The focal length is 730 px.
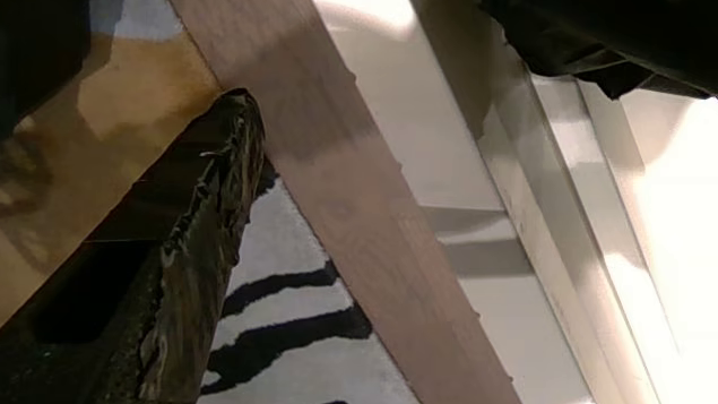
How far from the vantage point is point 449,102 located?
0.150 m

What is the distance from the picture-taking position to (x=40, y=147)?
0.784m

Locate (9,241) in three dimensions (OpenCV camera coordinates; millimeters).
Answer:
(-382, 42, 878)

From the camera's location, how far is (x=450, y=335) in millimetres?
751

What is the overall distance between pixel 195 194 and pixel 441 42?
6.6 cm

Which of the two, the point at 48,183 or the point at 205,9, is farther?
the point at 48,183

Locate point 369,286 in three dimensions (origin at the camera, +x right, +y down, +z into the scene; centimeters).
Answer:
(1.2, 8.5, 74.9)

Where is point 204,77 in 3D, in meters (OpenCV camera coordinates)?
(-0.135, -0.112, 0.675)

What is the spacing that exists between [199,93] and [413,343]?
1.076 feet

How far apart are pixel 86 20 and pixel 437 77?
59.3cm

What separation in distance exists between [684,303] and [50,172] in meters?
0.676

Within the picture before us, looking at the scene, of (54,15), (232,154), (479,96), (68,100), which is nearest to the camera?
(232,154)

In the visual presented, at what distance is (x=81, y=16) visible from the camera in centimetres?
65.1

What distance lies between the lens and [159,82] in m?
0.692

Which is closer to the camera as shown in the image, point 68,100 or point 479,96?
point 479,96

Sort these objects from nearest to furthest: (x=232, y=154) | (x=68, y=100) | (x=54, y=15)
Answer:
1. (x=232, y=154)
2. (x=54, y=15)
3. (x=68, y=100)

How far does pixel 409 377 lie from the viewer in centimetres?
79.8

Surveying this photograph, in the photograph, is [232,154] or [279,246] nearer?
[232,154]

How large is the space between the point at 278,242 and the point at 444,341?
0.197 m

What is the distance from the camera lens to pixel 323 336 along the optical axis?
2.634ft

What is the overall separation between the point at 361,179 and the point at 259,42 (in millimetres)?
151

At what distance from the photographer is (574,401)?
18.3 centimetres

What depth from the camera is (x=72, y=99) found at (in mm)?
736
